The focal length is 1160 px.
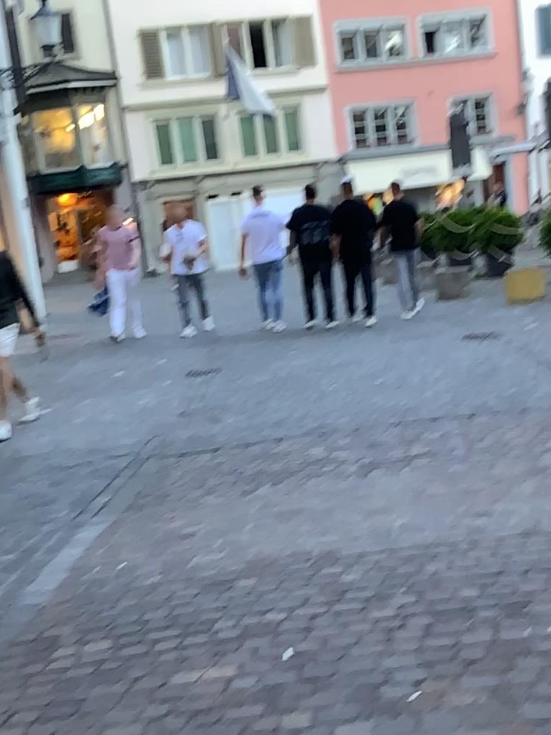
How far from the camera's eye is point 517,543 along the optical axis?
4.26 meters

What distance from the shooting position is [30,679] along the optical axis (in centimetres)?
359

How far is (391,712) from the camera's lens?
114 inches

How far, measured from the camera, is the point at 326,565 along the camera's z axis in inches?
169

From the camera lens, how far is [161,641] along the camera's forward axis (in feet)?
12.2

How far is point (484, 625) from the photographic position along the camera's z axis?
136 inches

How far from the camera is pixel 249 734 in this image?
2.89 m
